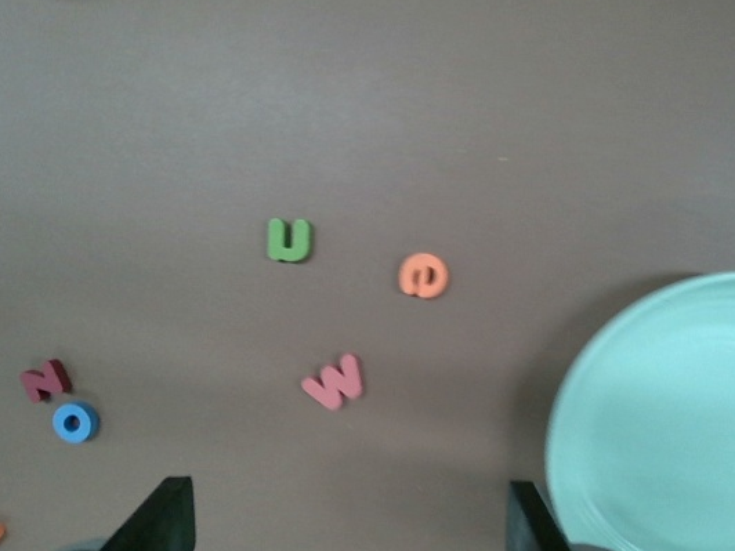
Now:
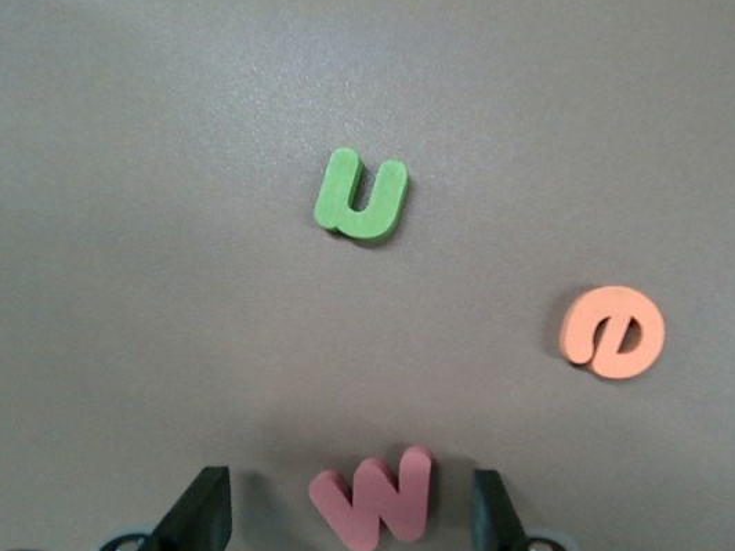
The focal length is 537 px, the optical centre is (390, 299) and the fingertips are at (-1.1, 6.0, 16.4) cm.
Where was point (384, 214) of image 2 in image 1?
[302, 246]
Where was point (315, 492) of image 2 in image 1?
[305, 386]
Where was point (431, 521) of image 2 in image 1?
[364, 385]
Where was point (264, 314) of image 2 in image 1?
[256, 308]
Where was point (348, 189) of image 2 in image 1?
[281, 238]
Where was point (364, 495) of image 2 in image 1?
[328, 382]
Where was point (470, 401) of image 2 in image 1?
[366, 324]
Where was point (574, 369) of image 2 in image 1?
[409, 297]
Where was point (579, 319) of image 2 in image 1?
[404, 273]
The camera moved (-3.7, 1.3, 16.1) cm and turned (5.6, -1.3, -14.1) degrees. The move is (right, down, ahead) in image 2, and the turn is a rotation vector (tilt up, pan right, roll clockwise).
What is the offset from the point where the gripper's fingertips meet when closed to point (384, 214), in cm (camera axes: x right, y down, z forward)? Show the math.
Match in image 1: (302, 246)
Lens distortion: small
With the camera's turn undone = (302, 246) rotated by (-5.6, 1.3, 14.1) degrees = (324, 280)
Disparity in y = 280 - 214 = 66 px
Pixels from centre = 280 - 299 = -19 px
Depth = (focal length * move down - pixels from centre * move ahead) / disparity = (537 * 1.3 - (-19) * 16.1) / 66 = (698.1 - (-305.9)) / 66 = 1004 / 66 = 15.2 cm
Right of the camera = (x - centre x) * depth / focal length = (384 - 390) * 15.2 / 537 = -0.2 cm
Down from the camera = (y - centre y) * depth / focal length = (214 - 299) * 15.2 / 537 = -2.4 cm
From the fingertips = (right, down, depth) - fingertips = (-0.2, -2.4, 15.2) - (-1.1, 6.0, 16.4) = (0.9, -8.4, -1.2) cm
Between the fingers? no
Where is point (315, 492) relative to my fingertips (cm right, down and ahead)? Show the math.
Match in image 1: (305, 386)
Lens distortion: small
With the camera's turn undone = (305, 386) rotated by (-5.6, 1.3, 14.1) degrees = (290, 417)
Disparity in y = 417 - 492 = -75 px
Pixels from centre = 417 - 299 = 118 px
Depth = (focal length * move down - pixels from centre * move ahead) / disparity = (537 * 1.3 - 118 * 16.1) / (-75) = (698.1 - 1899.8) / (-75) = -1201.7 / (-75) = 16.0 cm
Right of the camera = (x - centre x) * depth / focal length = (315 - 390) * 16.0 / 537 = -2.2 cm
Down from the camera = (y - centre y) * depth / focal length = (492 - 299) * 16.0 / 537 = 5.8 cm
From the fingertips = (right, down, depth) - fingertips = (-2.2, 5.8, 16.0) - (-1.1, 6.0, 16.4) = (-1.1, -0.2, -0.4) cm
Between the fingers? yes
